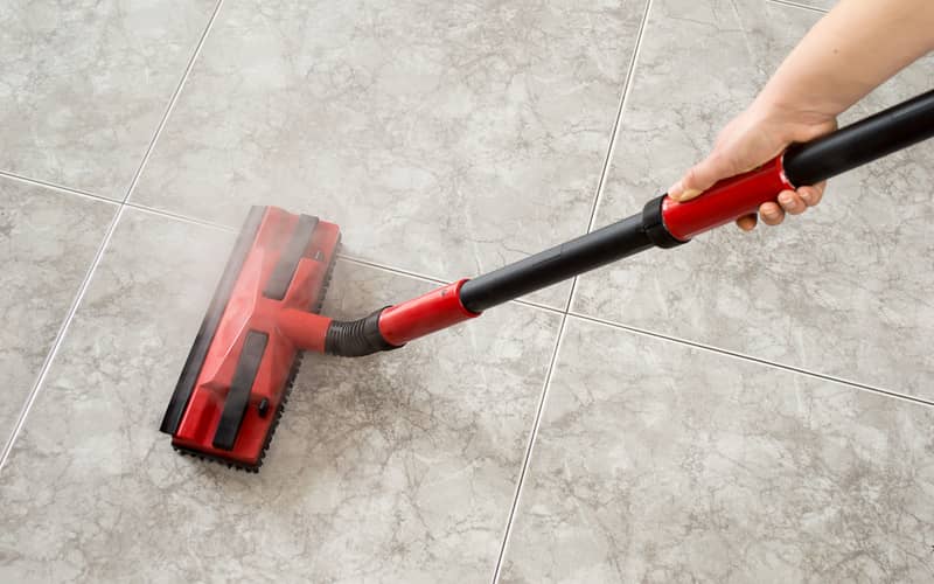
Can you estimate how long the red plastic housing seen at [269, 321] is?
0.27 metres.
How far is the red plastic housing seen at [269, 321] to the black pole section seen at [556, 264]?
0.35 metres.
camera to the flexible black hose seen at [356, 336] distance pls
1.48 metres.
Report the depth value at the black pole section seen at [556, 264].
1.29 metres.
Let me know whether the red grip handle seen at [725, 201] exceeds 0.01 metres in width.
Yes.
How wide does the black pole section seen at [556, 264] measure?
0.03 metres.
